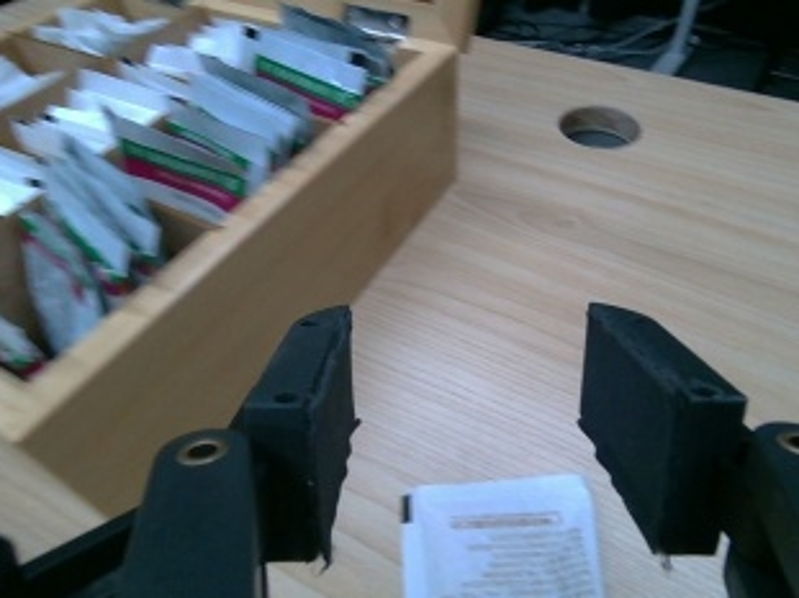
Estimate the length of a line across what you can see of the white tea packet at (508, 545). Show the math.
Real size ≈ 6.3 cm
Edges: (402, 545), (597, 545)
Size in the image = 597 − 402 = 195 px
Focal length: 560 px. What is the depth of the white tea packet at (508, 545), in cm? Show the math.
Depth = focal length × real size / size in the image = 560 × 6.3 / 195 = 18.1 cm
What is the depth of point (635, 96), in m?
0.368
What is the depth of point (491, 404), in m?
0.217
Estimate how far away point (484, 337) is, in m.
0.239
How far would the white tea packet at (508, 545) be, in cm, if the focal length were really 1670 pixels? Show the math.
Depth = focal length × real size / size in the image = 1670 × 6.3 / 195 = 54.0 cm
